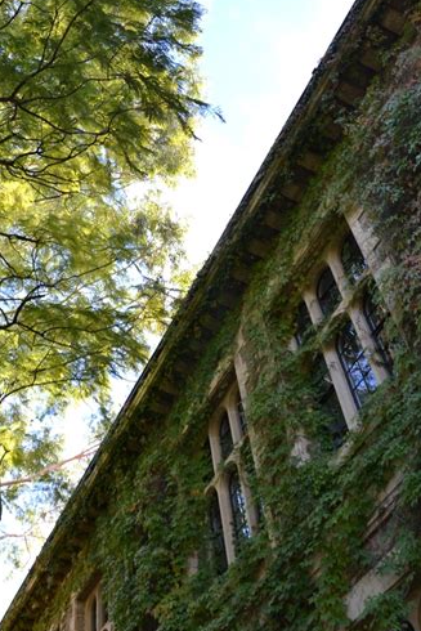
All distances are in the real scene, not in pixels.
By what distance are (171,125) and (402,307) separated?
18.6 feet

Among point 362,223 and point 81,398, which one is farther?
point 81,398

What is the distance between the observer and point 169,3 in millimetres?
9337

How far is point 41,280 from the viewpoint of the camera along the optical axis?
11175mm

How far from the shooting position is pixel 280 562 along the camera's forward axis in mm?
7663

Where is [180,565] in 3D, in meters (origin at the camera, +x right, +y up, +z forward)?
(-0.38, -3.18, 10.40)

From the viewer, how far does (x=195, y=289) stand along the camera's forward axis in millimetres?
11279

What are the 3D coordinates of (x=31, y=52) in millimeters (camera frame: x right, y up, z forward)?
(-2114, 3108, 9331)

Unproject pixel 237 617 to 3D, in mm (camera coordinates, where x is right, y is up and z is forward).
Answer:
(272, -3030, 8231)

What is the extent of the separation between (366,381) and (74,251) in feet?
16.4

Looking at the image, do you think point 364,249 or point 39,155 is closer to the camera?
point 364,249

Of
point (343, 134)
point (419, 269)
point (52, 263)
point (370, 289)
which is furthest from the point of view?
point (52, 263)

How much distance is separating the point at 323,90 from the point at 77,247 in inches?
160

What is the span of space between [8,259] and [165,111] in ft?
13.2

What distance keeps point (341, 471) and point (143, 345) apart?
4.49m

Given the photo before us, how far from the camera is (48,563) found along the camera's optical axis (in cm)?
1494

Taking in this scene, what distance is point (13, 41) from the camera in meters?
9.06

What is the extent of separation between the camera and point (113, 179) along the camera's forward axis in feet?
37.6

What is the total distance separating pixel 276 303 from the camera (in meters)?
9.81

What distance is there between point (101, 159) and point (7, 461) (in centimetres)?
541

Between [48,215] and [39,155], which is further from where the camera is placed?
[48,215]

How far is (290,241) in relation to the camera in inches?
387

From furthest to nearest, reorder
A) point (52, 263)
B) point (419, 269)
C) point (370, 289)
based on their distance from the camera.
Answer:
point (52, 263) → point (370, 289) → point (419, 269)
